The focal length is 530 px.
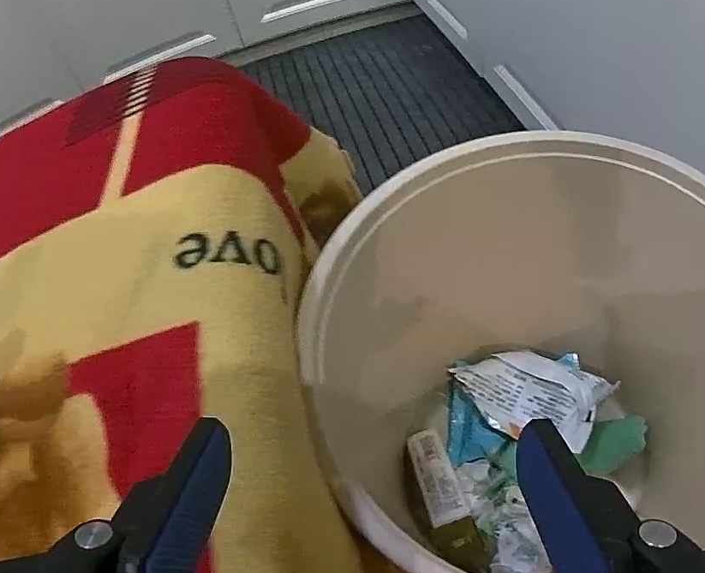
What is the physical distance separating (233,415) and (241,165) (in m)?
0.125

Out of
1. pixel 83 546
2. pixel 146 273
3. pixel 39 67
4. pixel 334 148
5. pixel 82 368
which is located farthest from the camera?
pixel 39 67

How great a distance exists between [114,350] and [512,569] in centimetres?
28.5

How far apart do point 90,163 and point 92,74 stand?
4.012 feet

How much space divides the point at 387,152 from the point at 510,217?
2.259 ft

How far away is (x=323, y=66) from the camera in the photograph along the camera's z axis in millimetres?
1234

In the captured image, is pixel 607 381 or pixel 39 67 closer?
pixel 607 381

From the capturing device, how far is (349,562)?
0.162 m

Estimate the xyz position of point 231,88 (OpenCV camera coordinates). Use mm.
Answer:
(-68, -111, 278)

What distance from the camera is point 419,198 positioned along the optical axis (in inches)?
11.79

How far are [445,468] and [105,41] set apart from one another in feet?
4.292

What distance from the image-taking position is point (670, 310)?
313mm

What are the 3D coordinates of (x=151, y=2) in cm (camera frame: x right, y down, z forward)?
(-50.4, -70.8, 111.2)

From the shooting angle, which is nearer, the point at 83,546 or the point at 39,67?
the point at 83,546

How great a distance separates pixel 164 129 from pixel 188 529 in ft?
0.733

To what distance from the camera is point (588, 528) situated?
76 mm

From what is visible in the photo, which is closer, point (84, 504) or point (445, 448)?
point (84, 504)

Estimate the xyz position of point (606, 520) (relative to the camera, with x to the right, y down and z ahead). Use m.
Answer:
(0.044, 0.040, 0.077)

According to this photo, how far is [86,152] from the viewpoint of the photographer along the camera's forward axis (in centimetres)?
26.3

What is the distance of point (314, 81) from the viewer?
47.17 inches

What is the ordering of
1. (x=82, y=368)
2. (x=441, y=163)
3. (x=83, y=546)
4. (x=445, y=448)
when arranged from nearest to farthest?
(x=83, y=546), (x=82, y=368), (x=441, y=163), (x=445, y=448)

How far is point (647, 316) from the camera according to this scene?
1.105ft

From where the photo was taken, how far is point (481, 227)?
330 mm
